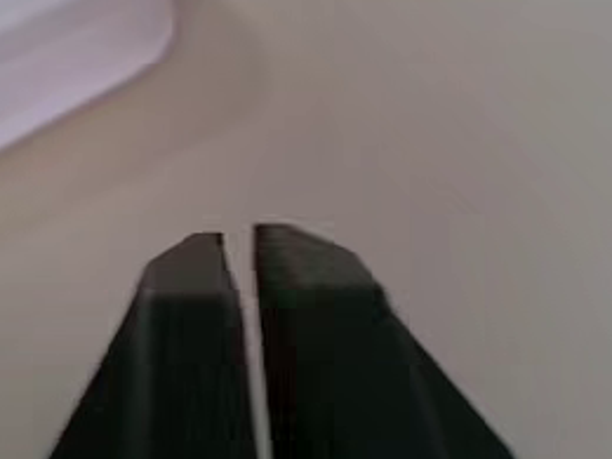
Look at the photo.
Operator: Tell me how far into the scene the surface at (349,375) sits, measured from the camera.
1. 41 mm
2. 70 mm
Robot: 2.
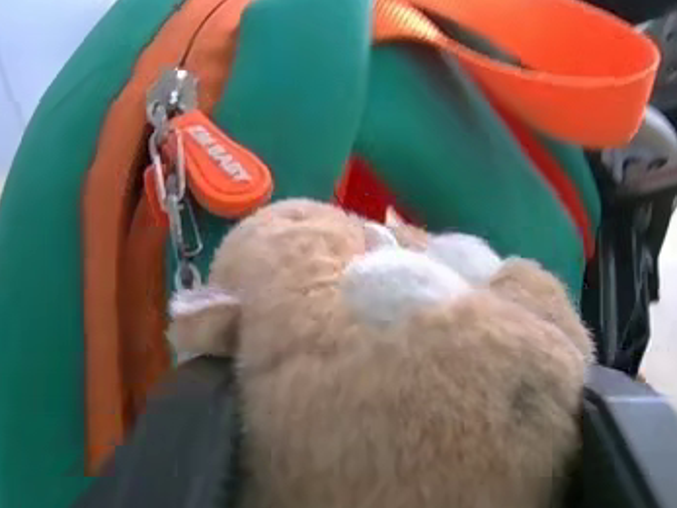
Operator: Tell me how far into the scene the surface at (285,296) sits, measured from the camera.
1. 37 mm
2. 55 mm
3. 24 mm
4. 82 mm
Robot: 4.
